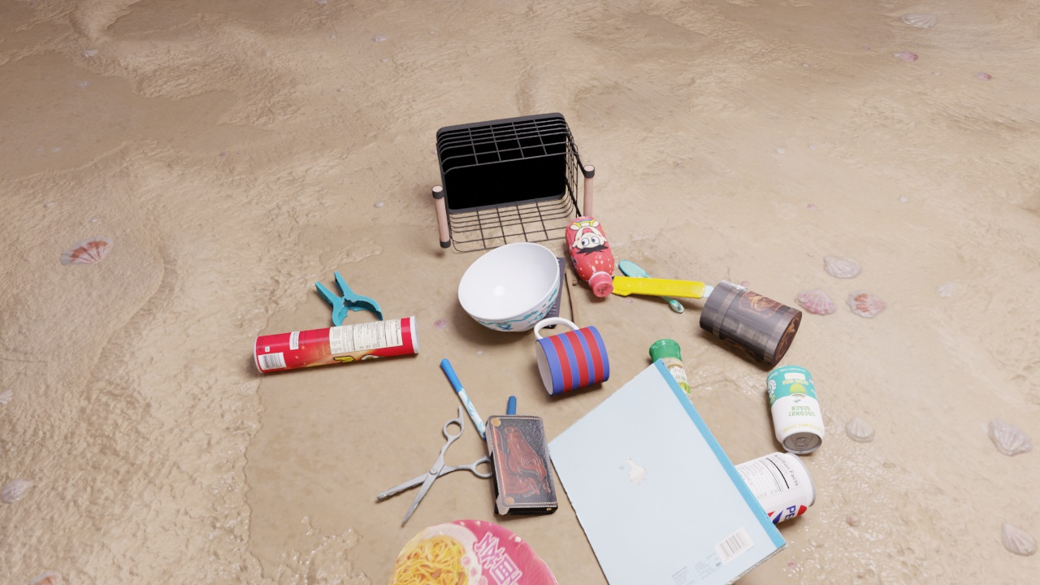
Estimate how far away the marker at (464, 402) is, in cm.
96.4
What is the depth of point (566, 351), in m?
0.934
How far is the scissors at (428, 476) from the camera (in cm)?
89.8
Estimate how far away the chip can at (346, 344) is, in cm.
101.5
